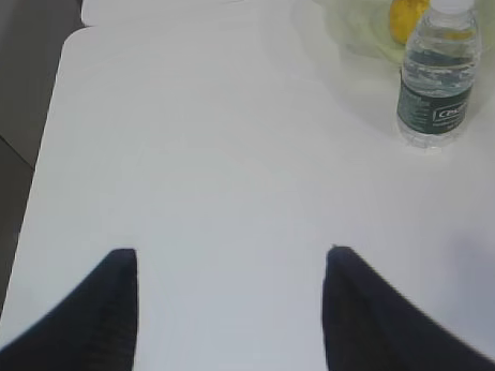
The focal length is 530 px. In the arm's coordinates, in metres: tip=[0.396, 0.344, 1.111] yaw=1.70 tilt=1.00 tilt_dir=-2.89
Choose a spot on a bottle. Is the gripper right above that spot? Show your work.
Bottle: at (444, 45)
Going straight down, the gripper lands: below the picture
Error right in the picture ≈ 0.136 m
Error up in the picture ≈ 0.261 m
Picture right, in the arm's axes = (cos(yaw), sin(yaw)) = (cos(1.70), sin(1.70)) = (-0.129, 0.992)
Picture up, in the arm's axes = (-sin(yaw), cos(yaw)) = (-0.992, -0.129)
Move = error right · picture right + error up · picture up = 0.136 · (-0.129, 0.992) + 0.261 · (-0.992, -0.129) = (-0.276, 0.101) m
New position = tip + move = (0.396, 0.344) + (-0.276, 0.101) = (0.120, 0.445) m
Length of the move = √((-0.276)² + 0.101²) = 0.294 m
Lined up (within 0.02 m)? 0.294 ≥ 0.02, so no
